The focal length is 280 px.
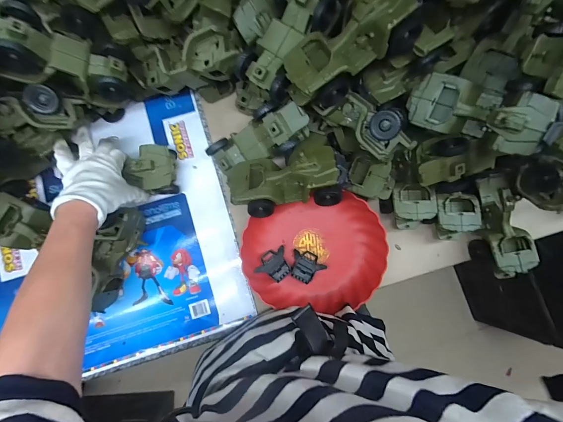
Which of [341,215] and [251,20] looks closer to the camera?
[251,20]

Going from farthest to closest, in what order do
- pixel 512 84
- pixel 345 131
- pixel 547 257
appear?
pixel 547 257
pixel 345 131
pixel 512 84

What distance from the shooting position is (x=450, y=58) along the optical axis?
1.487ft

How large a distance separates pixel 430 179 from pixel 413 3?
25.0 cm

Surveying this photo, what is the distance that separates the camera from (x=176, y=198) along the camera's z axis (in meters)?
0.54

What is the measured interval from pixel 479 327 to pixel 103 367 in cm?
133.3

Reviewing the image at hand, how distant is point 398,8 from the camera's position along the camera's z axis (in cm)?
33.8

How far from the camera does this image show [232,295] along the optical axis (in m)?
0.53

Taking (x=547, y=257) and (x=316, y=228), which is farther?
(x=547, y=257)

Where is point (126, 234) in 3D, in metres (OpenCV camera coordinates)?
(-0.259, 0.039, 0.471)

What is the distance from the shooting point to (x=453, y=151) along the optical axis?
17.06 inches

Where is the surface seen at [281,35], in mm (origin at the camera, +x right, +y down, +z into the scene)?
(0, -261, 417)

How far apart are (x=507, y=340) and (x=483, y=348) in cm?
11.2

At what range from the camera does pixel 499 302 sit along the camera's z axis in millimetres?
1011

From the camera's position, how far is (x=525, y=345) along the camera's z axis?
100.1cm

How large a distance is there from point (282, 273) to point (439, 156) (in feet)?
1.08

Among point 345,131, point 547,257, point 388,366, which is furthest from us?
point 547,257

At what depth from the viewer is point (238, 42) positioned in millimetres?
443

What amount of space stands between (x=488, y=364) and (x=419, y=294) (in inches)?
14.42

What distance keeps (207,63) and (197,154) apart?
0.18 metres

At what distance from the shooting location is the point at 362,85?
481mm

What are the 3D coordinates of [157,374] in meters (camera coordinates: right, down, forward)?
(-0.538, 0.706, 1.217)
